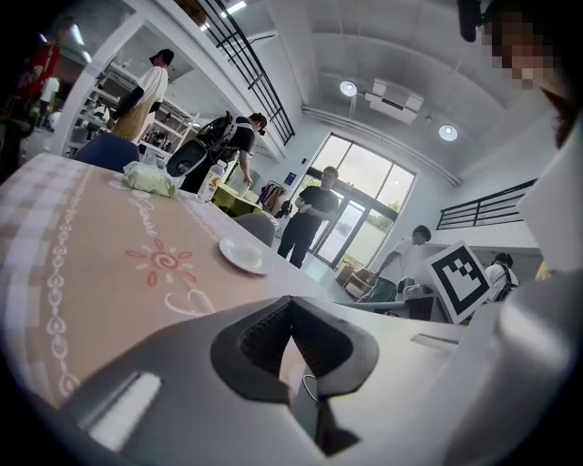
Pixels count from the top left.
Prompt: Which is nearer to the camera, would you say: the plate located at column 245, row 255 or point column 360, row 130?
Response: Between point column 360, row 130 and the plate located at column 245, row 255, the nearer to the camera turns out to be the plate located at column 245, row 255.

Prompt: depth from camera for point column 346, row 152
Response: Looking through the camera, point column 346, row 152 is about 4.19 metres away.

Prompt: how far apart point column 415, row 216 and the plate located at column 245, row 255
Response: The straight-line distance between point column 415, row 216 and the plate located at column 245, row 255 is 4.97 metres.

